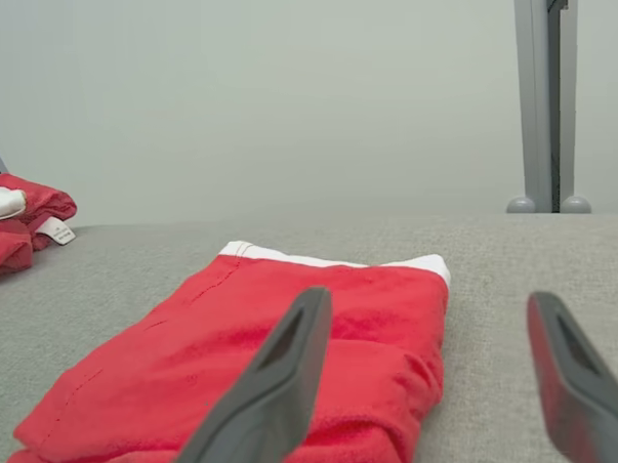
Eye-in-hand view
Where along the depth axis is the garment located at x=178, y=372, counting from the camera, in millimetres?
The garment located at x=178, y=372 sits about 210 millimetres away.
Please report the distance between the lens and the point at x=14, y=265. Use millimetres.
It's roughly 496 millimetres from the lens.
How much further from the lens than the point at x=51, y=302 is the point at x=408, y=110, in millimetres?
By about 243 millimetres.
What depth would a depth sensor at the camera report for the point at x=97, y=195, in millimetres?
Maybe 1044 millimetres.
